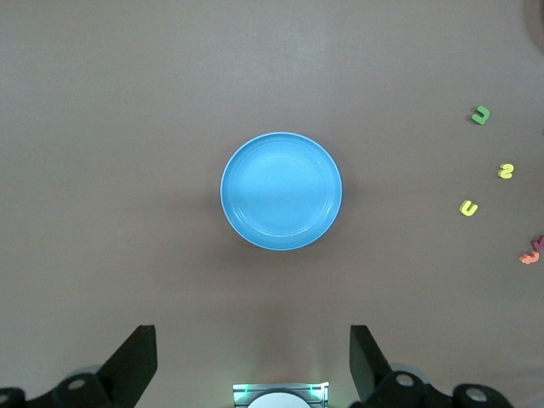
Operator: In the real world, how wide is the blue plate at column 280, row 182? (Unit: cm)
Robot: The blue plate at column 280, row 182: about 19.6 cm.
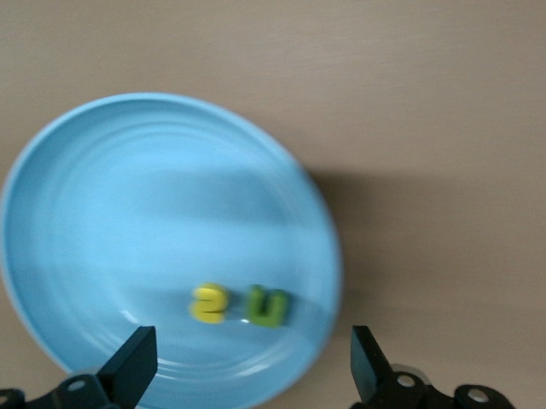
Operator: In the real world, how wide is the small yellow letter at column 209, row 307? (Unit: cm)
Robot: The small yellow letter at column 209, row 307: about 1.9 cm.
